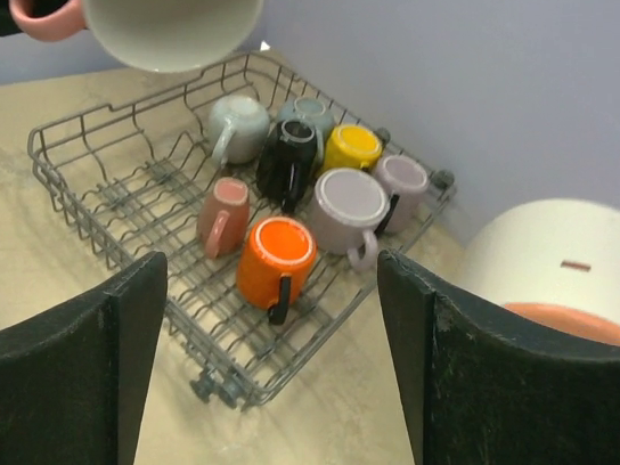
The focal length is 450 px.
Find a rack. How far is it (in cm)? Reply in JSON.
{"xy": [127, 178], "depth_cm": 66.5}
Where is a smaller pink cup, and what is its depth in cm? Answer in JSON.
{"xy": [223, 220], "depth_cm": 54.9}
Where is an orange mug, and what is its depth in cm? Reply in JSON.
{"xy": [279, 254], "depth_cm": 51.6}
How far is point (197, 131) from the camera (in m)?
0.768
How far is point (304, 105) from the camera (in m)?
0.721
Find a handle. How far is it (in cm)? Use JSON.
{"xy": [279, 311], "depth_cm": 51.1}
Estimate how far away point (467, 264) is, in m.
0.516
